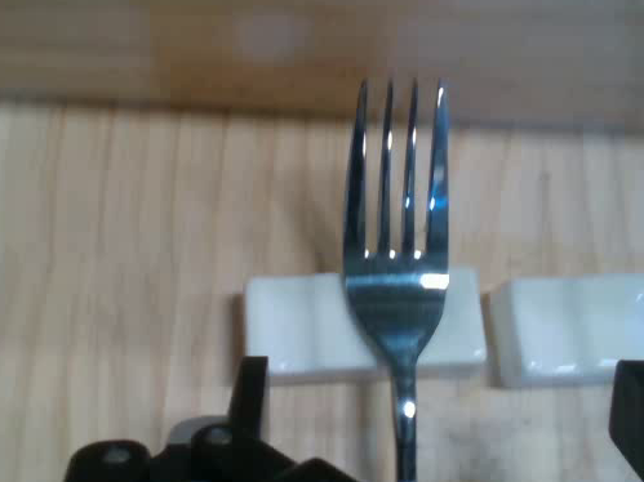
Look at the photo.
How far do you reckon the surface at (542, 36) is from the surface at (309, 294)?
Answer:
Around 104 millimetres.
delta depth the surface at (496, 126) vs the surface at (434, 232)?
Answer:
43 millimetres, approximately.
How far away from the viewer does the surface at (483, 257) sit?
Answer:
The surface at (483, 257) sits about 268 millimetres away.
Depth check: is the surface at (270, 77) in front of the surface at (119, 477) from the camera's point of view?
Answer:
Nope
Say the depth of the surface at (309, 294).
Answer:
Roughly 240 millimetres.
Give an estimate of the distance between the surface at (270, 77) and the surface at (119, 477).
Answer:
Around 173 millimetres, point to point.
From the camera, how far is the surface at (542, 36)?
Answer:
The surface at (542, 36) sits about 238 millimetres away.
